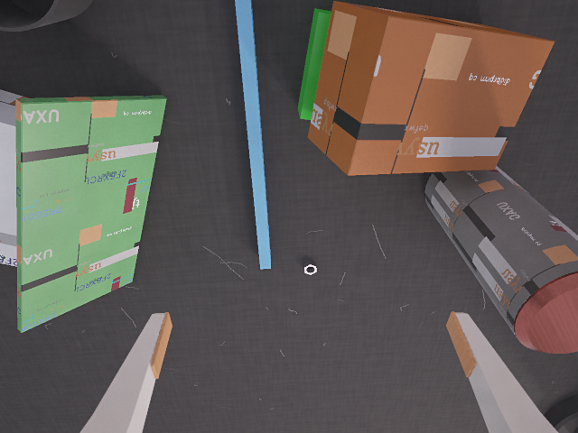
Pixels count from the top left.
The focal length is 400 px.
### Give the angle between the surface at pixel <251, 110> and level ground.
About 0°

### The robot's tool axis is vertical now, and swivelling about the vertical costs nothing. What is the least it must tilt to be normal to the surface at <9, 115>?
About 90°

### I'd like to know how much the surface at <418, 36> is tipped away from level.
About 19°

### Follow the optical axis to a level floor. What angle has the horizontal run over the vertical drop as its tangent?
About 32°

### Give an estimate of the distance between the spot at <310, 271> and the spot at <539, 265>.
About 17.7 cm

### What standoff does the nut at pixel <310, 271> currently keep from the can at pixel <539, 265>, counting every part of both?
About 9.9 cm

